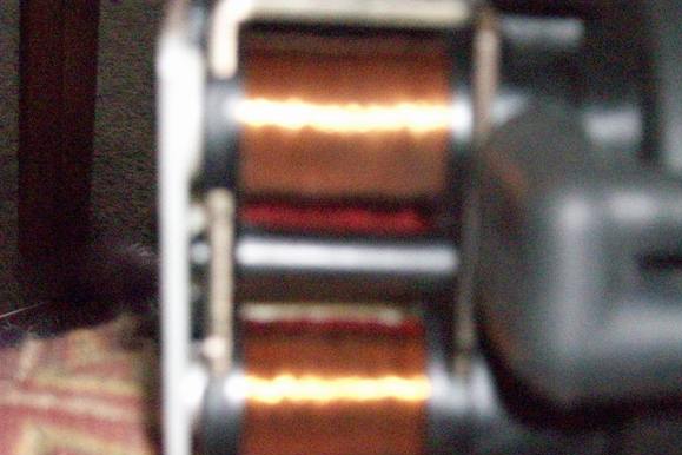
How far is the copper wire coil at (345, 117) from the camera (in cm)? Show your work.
Endpoints: (242, 119), (447, 119)
Real size ~ 2.8 cm
Size in pixels = 447 - 242 = 205 px
Focal length ~ 1570 px
Distance from the camera = focal length * real size / size in pixels = 1570 * 2.8 / 205 = 21.4 cm
